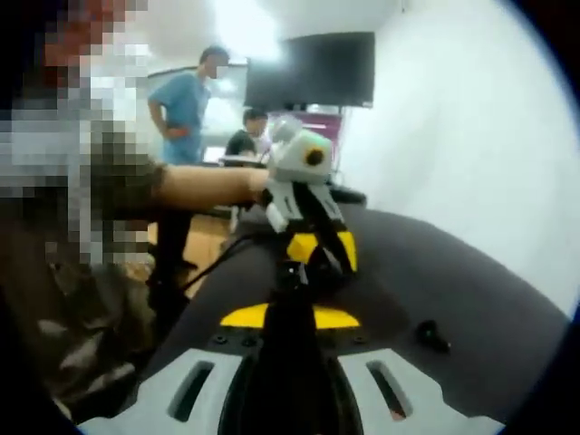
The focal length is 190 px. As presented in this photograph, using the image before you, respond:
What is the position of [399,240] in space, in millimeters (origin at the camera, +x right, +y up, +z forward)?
(230, -47, 359)

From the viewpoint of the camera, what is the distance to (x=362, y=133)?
4.482 feet

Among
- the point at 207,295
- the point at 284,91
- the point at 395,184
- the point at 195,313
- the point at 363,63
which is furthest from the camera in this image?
the point at 395,184

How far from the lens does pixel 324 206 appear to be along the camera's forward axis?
0.770ft

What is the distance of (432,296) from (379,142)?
1.24 m

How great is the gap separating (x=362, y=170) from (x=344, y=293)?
1.42 metres

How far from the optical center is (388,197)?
1.06 meters

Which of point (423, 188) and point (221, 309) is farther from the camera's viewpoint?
point (423, 188)

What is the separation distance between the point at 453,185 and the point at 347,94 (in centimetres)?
54.4

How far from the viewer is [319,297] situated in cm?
15.1

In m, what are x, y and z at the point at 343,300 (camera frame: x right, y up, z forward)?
(0.046, -0.071, 0.151)

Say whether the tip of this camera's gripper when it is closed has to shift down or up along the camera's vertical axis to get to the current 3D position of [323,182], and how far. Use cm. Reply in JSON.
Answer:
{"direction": "up", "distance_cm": 10.4}

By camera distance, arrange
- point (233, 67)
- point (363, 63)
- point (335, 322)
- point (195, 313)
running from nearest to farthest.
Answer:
point (335, 322), point (195, 313), point (363, 63), point (233, 67)

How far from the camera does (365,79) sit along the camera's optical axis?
514mm

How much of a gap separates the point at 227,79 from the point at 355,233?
276.2 cm

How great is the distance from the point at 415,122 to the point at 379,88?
1.795ft

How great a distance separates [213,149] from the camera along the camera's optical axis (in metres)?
2.26

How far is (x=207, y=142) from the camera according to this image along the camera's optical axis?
2.29 metres

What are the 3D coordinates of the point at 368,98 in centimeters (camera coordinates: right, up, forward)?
(27.2, 42.1, 53.7)

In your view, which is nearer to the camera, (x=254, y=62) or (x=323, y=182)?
(x=323, y=182)

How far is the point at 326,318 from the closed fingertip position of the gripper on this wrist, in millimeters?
42

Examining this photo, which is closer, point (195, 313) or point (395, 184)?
point (195, 313)

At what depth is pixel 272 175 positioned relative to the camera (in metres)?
0.23

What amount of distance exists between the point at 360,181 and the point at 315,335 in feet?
4.92

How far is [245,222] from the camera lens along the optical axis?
1.039 ft

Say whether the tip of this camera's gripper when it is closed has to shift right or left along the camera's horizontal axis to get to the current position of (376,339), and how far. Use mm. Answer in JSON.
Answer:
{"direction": "right", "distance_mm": 49}

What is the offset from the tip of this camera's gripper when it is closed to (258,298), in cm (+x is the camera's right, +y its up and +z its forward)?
(-3.6, -0.8, 1.3)
